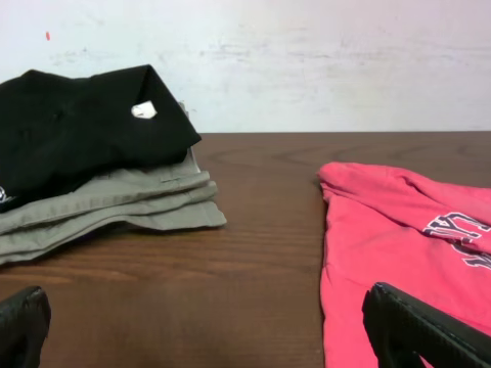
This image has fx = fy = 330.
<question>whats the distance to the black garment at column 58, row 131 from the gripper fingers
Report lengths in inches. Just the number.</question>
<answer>11.7</answer>
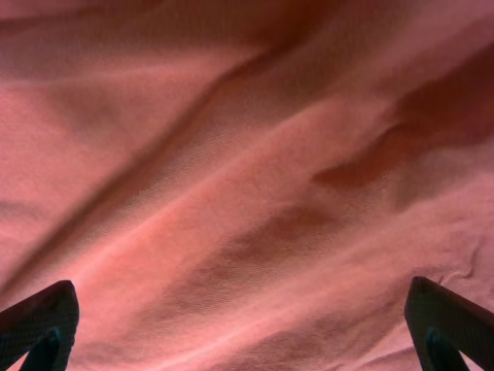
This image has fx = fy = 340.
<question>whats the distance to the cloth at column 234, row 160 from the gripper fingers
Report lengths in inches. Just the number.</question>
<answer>2.1</answer>
